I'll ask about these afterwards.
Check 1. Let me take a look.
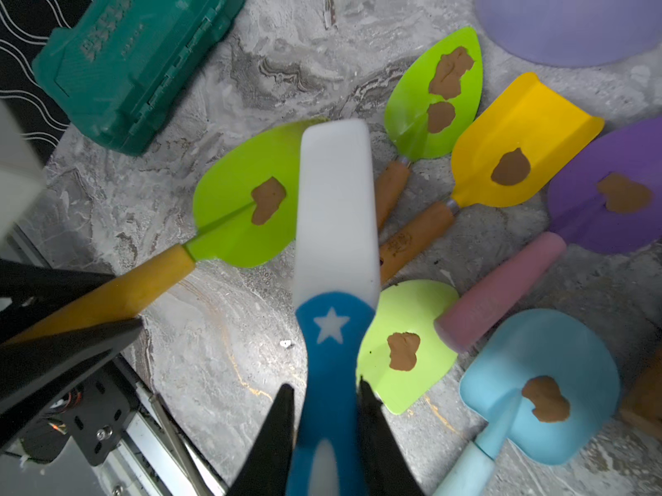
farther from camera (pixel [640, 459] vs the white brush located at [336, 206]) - Pixel [640, 459]
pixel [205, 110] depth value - 31.7 centimetres
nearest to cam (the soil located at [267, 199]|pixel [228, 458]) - The soil located at [267, 199]
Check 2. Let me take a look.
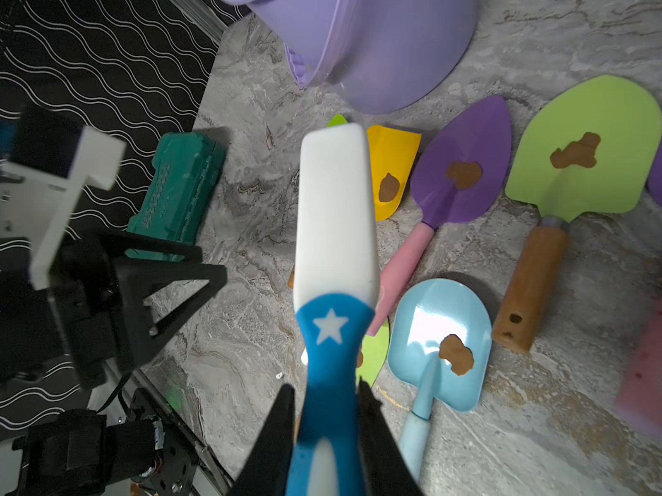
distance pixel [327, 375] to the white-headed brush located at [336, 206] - 6.2 centimetres
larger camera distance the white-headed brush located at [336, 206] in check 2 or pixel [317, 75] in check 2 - Pixel [317, 75] in check 2
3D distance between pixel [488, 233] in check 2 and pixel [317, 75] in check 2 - 18.4 centimetres
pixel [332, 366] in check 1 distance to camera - 8.7 centimetres
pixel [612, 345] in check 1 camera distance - 18.9 centimetres
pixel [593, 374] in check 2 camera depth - 17.8 centimetres
